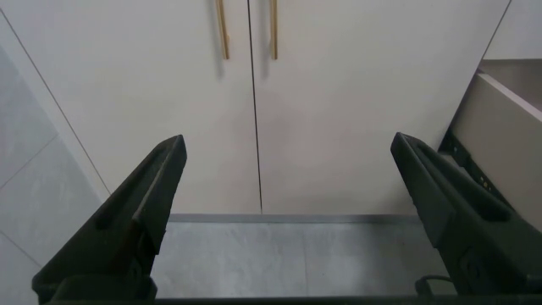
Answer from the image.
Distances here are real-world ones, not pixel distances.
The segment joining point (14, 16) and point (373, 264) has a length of 39 inches.
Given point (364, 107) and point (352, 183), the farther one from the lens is point (352, 183).
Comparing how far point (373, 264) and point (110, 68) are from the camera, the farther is point (373, 264).
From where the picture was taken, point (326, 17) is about 18 inches away.
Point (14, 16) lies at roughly 18 inches from the camera.
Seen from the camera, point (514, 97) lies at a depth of 18 inches.
